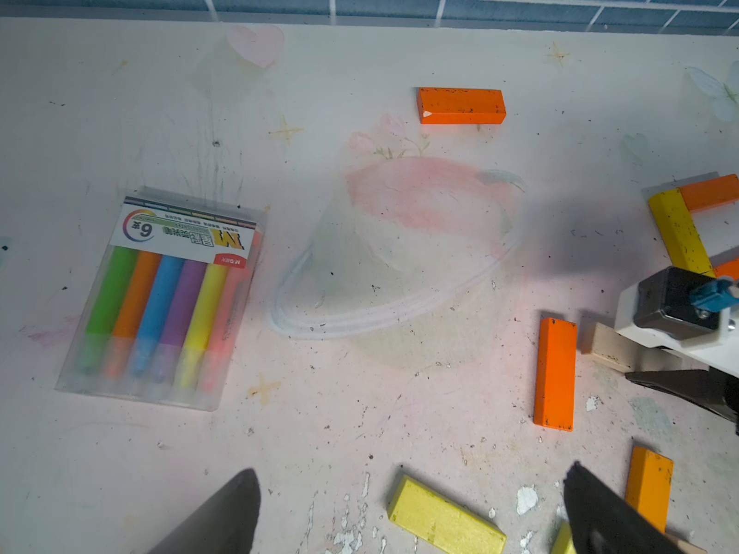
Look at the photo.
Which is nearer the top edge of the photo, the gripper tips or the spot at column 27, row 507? The gripper tips
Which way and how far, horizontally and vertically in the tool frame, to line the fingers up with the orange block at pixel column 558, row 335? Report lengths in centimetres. 13.0 centimetres to the right, then 7.0 centimetres down
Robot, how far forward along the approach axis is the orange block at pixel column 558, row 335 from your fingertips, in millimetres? 169 millimetres
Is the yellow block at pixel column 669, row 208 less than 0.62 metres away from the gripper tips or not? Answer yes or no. Yes
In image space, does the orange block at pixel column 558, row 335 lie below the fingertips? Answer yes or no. No
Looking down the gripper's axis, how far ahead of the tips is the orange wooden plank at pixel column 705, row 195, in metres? 0.289 metres
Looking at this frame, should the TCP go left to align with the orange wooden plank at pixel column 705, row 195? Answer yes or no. No
